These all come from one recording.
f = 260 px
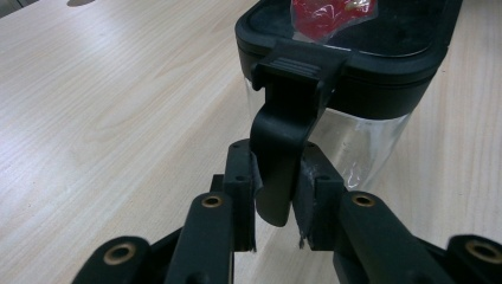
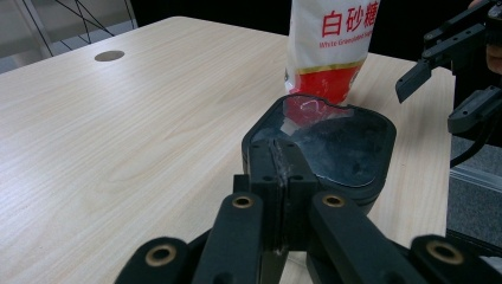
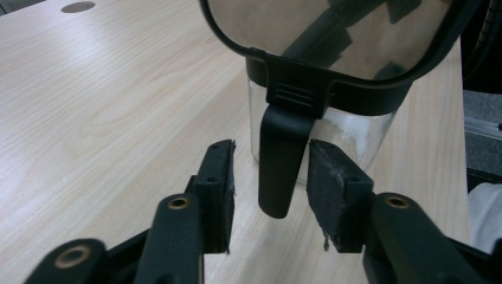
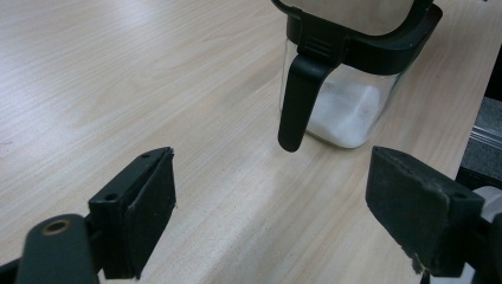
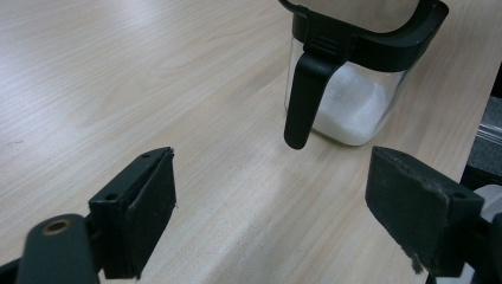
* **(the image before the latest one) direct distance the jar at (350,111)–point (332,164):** 3.9cm
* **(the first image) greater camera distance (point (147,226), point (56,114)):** point (56,114)
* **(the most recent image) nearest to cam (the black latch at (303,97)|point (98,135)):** the black latch at (303,97)
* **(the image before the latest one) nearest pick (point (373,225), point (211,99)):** point (373,225)
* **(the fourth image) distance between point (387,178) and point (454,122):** 17.2cm
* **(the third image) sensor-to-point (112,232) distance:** 14.4cm
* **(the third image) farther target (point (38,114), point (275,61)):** point (38,114)
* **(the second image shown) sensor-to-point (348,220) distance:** 6.4cm
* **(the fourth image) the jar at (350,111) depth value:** 16.3cm
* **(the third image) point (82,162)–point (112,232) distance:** 6.4cm
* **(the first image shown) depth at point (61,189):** 16.8cm
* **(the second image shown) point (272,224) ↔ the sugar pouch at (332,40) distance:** 21.3cm
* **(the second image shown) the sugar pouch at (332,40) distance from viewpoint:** 24.2cm
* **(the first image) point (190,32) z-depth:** 28.0cm
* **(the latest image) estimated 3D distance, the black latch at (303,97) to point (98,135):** 15.7cm
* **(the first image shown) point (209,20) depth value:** 29.3cm
